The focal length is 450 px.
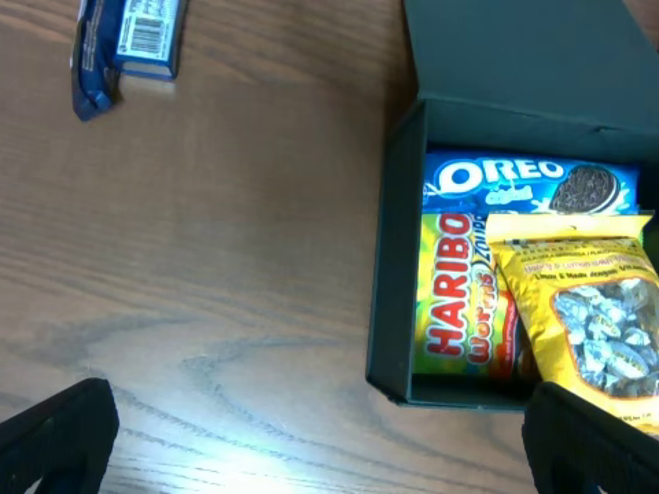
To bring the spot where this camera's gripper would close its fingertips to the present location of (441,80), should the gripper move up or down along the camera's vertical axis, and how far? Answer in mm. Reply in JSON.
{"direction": "up", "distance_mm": 138}

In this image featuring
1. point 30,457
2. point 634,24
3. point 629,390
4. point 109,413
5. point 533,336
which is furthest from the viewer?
point 634,24

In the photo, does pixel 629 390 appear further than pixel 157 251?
No

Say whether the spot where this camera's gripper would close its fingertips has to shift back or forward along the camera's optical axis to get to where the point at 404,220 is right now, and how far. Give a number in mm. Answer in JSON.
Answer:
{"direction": "forward", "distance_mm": 192}

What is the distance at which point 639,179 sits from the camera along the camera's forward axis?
0.338 m

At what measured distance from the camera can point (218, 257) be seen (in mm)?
318

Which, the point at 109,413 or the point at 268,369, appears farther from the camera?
the point at 268,369

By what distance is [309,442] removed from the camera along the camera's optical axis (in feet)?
1.022

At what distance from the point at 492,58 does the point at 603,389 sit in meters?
0.219

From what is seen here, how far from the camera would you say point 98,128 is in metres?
0.316

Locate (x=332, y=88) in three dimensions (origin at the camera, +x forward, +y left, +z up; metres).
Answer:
(0.347, -0.002, 0.123)

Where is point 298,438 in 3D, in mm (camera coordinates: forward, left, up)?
(311, 22, -134)

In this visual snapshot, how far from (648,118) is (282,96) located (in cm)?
25.2

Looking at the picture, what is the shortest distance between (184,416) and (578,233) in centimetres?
29.9

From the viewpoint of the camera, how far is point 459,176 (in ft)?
1.002

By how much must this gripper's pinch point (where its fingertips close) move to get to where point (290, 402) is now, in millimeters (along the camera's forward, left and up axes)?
(218, 24, -76)

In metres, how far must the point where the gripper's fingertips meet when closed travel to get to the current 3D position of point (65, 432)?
0.047

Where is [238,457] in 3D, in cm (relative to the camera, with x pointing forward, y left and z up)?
(30.3, 6.3, -14.5)

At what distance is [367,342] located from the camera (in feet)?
1.072

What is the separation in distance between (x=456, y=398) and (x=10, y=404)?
11.26 inches

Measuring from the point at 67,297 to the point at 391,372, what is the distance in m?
0.223

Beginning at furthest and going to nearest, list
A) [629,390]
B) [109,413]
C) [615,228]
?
[615,228] > [629,390] > [109,413]

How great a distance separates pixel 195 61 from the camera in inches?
13.10

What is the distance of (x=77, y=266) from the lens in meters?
0.302

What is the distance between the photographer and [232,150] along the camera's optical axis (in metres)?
0.329

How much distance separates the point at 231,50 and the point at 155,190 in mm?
123

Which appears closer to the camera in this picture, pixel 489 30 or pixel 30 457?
pixel 30 457
